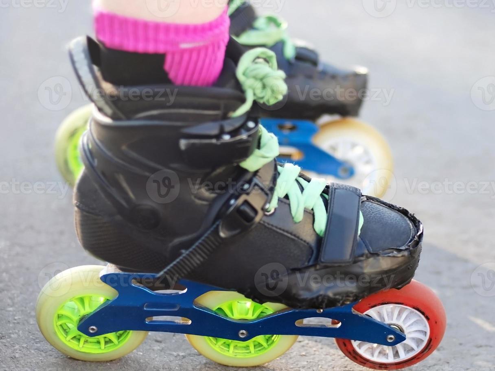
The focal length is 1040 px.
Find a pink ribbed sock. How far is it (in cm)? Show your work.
Pixel: (170, 42)
Edge pixels: (95, 25), (223, 57)
Size in pixels = √((223 − 95)² + (57 − 25)²) = 132 px
Real size ≈ 10.0 cm
Distance = focal length × real size / size in pixels = 1040 × 10.0 / 132 = 78.8 cm
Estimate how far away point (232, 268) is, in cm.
85.0
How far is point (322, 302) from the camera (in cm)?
85.2
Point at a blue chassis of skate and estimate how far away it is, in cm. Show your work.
Pixel: (216, 324)
Edge pixels: (89, 315), (403, 334)
Size in pixels = √((403 − 89)² + (334 − 315)²) = 315 px
Real size ≈ 26.9 cm
Distance = focal length × real size / size in pixels = 1040 × 26.9 / 315 = 88.8 cm
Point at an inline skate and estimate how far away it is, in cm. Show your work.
Pixel: (227, 232)
Edge pixels: (84, 170), (443, 334)
Size in pixels = √((443 − 84)² + (334 − 170)²) = 395 px
Real size ≈ 32.3 cm
Distance = focal length × real size / size in pixels = 1040 × 32.3 / 395 = 85.0 cm
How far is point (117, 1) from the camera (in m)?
0.771
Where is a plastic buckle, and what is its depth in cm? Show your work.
Pixel: (244, 208)
Edge pixels: (224, 238), (261, 184)
Size in pixels = √((261 − 224)² + (238 − 184)²) = 65 px
Real size ≈ 5.2 cm
Distance = focal length × real size / size in pixels = 1040 × 5.2 / 65 = 83.2 cm
